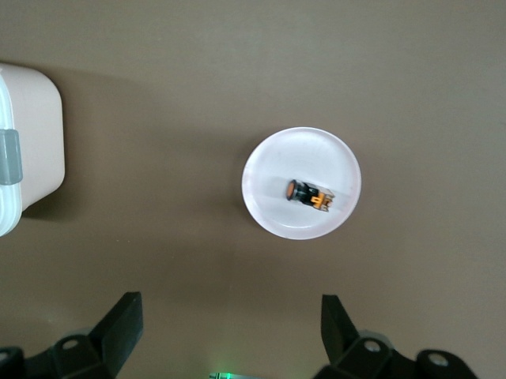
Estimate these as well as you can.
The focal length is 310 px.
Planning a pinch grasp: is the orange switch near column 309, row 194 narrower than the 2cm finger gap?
no
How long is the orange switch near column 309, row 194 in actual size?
7.2cm
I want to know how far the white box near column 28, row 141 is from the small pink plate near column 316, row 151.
39.5cm
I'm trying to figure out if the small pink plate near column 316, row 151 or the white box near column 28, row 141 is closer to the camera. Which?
the white box
